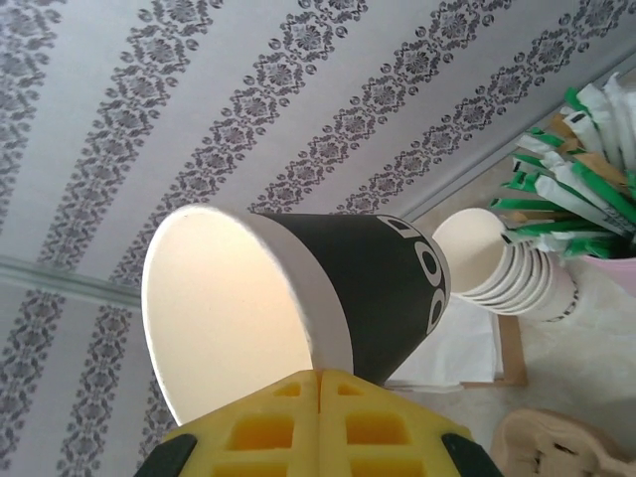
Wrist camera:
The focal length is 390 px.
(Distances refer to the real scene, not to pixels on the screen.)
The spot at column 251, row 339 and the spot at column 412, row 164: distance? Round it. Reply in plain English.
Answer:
In the real scene, the spot at column 251, row 339 and the spot at column 412, row 164 are separated by 55cm, point to point.
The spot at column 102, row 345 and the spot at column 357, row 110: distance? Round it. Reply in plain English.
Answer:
In the real scene, the spot at column 102, row 345 and the spot at column 357, row 110 are separated by 70cm, point to point.
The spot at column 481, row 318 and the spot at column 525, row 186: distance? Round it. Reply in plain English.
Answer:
In the real scene, the spot at column 481, row 318 and the spot at column 525, row 186 are separated by 22cm, point to point.
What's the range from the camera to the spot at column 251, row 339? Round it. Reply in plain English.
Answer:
The depth at the spot at column 251, row 339 is 16cm.
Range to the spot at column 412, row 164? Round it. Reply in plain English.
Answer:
The spot at column 412, row 164 sits 65cm from the camera.
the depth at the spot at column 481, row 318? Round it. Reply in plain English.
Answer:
Along the camera's viewing axis, the spot at column 481, row 318 is 48cm out.
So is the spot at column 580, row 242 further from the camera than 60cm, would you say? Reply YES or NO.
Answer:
NO
